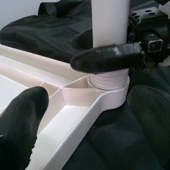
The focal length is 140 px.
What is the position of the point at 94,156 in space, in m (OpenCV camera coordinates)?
(0.011, 0.084, 0.171)

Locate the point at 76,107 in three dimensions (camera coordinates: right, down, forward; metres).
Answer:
(-0.013, 0.032, 0.209)

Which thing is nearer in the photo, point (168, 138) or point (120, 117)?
point (168, 138)

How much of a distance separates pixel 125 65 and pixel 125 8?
51 mm

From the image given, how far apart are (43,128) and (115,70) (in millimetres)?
121

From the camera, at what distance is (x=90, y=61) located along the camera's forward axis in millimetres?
135

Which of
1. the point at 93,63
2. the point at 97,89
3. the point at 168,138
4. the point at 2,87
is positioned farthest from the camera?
the point at 2,87

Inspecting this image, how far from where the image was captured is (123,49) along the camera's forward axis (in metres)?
0.132

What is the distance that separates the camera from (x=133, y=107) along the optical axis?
97mm

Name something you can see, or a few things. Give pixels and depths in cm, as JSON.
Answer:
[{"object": "corner socket", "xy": [111, 89], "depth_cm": 17.9}]

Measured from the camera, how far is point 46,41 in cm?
35.9

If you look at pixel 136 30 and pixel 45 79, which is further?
pixel 45 79

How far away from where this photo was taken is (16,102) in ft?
0.234

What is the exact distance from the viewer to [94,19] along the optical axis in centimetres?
14.0

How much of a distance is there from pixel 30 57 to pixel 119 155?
248 mm

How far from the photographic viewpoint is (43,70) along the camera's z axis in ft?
0.959

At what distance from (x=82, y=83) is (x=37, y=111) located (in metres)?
0.125

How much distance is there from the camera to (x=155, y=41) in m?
0.124
